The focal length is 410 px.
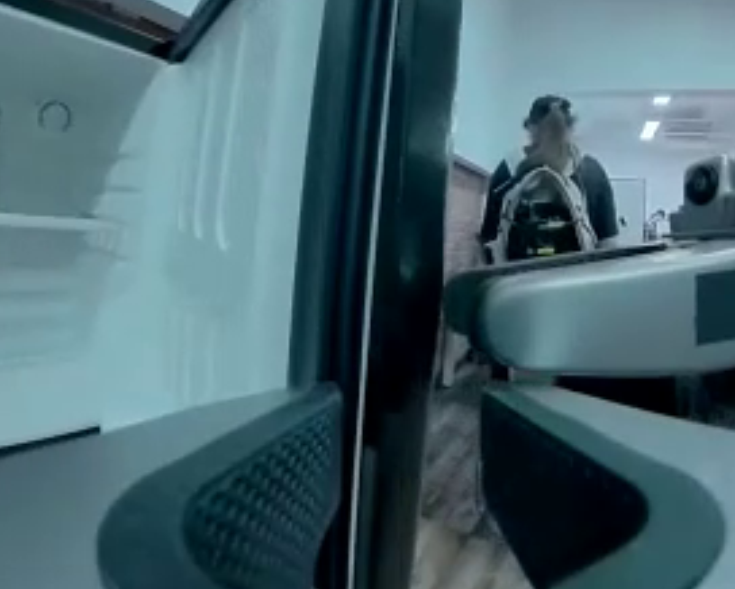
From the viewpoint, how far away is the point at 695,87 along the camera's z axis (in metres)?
2.090

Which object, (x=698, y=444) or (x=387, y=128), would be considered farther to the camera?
(x=387, y=128)

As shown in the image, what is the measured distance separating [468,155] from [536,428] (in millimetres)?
2374

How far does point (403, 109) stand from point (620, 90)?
3273 millimetres

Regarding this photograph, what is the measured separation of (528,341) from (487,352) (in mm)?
11

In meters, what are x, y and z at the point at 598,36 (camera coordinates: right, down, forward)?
(1.750, -1.860, 2.341)

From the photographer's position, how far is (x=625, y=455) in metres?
0.070

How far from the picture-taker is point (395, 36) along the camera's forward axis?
0.305 feet

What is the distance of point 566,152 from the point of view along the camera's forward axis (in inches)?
48.04

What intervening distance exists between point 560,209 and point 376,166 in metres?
1.263

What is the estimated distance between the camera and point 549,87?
8.840 feet

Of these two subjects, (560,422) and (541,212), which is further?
(541,212)

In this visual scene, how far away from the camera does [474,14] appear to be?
1.977 m

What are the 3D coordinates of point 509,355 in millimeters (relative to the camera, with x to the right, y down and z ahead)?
(36, 17, 104)

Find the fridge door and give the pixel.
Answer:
(406,298)

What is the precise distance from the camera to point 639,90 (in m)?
2.328

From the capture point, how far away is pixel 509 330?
0.103 metres
